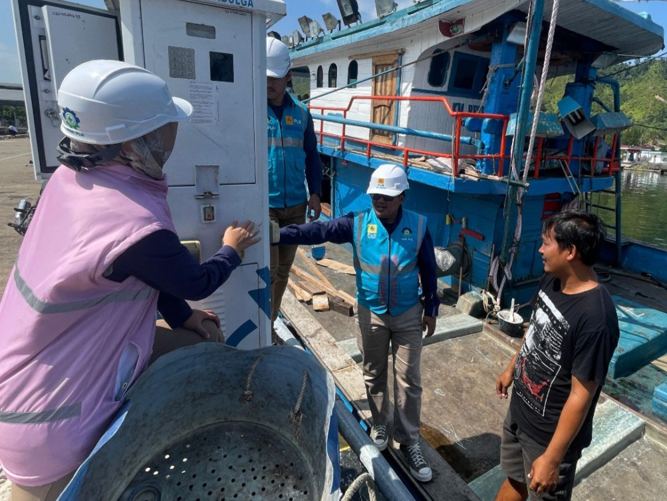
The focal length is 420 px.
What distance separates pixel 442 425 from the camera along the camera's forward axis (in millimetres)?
3878

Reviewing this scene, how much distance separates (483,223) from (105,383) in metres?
5.87

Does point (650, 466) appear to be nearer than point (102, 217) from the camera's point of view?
No

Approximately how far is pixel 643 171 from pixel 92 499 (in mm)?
53965

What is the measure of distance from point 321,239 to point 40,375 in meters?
1.90

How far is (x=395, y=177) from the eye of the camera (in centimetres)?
269

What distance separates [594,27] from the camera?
6.57 m

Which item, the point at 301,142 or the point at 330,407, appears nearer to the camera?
the point at 330,407

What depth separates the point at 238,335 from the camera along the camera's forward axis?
9.50 feet

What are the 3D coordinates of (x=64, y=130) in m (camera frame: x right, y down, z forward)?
(-0.99, -0.44, 1.60)

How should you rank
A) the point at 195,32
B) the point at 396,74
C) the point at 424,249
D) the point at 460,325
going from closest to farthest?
the point at 195,32 → the point at 424,249 → the point at 460,325 → the point at 396,74

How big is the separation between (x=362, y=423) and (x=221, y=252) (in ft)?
6.66

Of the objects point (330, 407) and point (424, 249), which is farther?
point (424, 249)

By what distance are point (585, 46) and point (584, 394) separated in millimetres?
8009

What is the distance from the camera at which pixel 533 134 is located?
5.18 m

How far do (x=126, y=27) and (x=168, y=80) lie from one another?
300mm

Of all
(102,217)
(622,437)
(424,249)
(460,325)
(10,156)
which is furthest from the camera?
(10,156)

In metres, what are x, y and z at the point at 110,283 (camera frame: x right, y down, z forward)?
(-0.76, 0.11, 1.46)

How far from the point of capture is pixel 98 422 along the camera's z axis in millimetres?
1533

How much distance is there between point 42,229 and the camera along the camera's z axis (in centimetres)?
148

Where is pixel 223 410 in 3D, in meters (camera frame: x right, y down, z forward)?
(-0.56, 0.83, 2.19)

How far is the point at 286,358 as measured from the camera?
211 cm

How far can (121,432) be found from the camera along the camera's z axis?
1.74m
